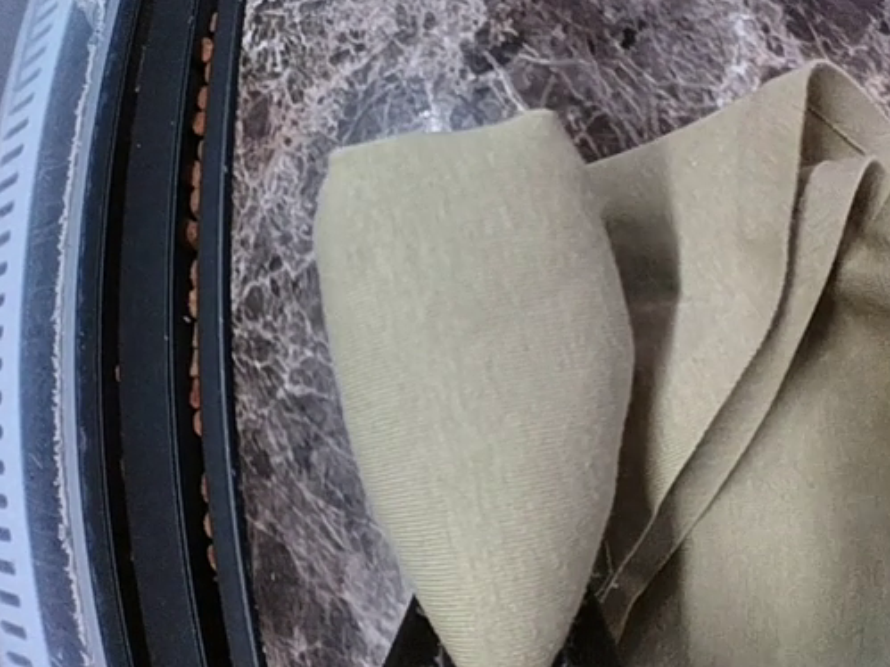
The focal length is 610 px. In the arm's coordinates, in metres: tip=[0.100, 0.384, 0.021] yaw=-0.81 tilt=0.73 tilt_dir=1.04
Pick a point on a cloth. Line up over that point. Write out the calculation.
Cloth: at (760, 309)
Where the gripper would land: (499, 606)
Gap right in the picture: about 0.042 m
Gap up in the picture: about 0.046 m
Picture right, in the arm's axes = (cos(yaw), sin(yaw)) = (cos(-0.81), sin(-0.81)) = (0.689, -0.724)
Picture up, in the arm's axes = (-sin(yaw), cos(yaw)) = (0.724, 0.689)
Move = gap right * picture right + gap up * picture up = 0.042 * (0.689, -0.724) + 0.046 * (0.724, 0.689) = (0.062, 0.001) m
Target = tip + move = (0.100, 0.384) + (0.062, 0.001) = (0.162, 0.385) m
Length of the move = sqrt(0.062^2 + 0.001^2) = 0.062 m
Lined up before moving (within 0.02 m)? 0.062 >= 0.02, so no
